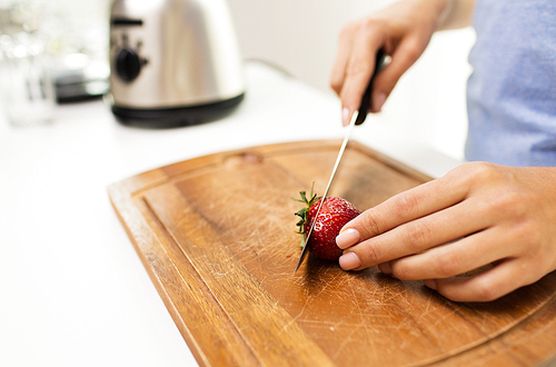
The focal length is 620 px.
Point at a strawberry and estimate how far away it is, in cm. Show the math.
Position in the image: (324, 224)
Opposite edges: (323, 258), (327, 197)
Size in pixels = sqrt((327 - 323)^2 + (258 - 197)^2) = 61 px
True size: about 3.7 cm
Depth = focal length * true size / size in pixels = 620 * 3.7 / 61 = 37.6 cm
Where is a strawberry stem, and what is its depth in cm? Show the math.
Position in the image: (305, 209)
Opposite edges: (301, 246), (314, 181)
Size in pixels = sqrt((314 - 301)^2 + (246 - 181)^2) = 66 px
True size: about 4.1 cm
Depth = focal length * true size / size in pixels = 620 * 4.1 / 66 = 38.5 cm
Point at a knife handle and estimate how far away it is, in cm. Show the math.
Position in the image: (369, 89)
Opposite edges: (358, 124), (381, 49)
Size in pixels = sqrt((381 - 358)^2 + (124 - 49)^2) = 78 px
True size: about 6.0 cm
Depth = focal length * true size / size in pixels = 620 * 6.0 / 78 = 47.7 cm
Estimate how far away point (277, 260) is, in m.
0.38
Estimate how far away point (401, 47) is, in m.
0.49
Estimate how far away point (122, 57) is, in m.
0.55
